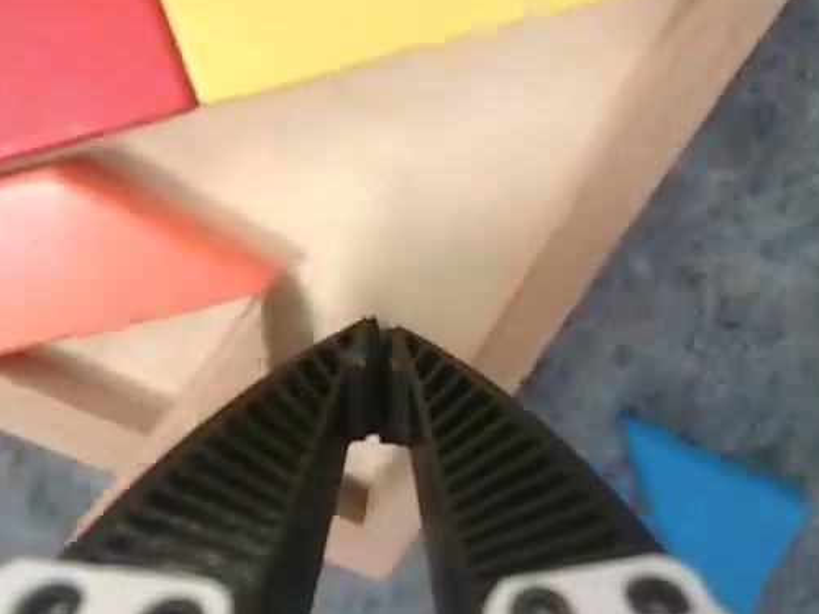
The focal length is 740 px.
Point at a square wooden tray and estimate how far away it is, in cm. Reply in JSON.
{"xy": [445, 192], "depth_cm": 11.0}
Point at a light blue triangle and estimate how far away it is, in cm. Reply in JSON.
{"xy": [731, 521], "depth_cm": 12.5}
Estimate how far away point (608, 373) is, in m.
0.127
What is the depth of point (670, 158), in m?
0.106
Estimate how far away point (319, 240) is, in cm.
11.3
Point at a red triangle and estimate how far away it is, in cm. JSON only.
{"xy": [18, 260], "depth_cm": 10.5}
